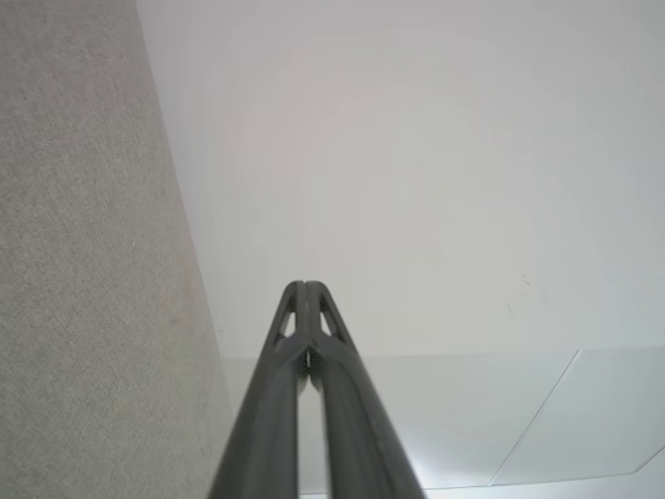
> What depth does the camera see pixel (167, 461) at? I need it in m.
about 0.322m
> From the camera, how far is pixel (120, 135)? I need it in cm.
about 24.8cm
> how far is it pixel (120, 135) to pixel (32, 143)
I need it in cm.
about 9.3cm
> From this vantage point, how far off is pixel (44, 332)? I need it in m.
about 0.170m
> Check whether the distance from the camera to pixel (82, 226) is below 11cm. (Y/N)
N
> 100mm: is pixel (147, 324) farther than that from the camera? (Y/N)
Y
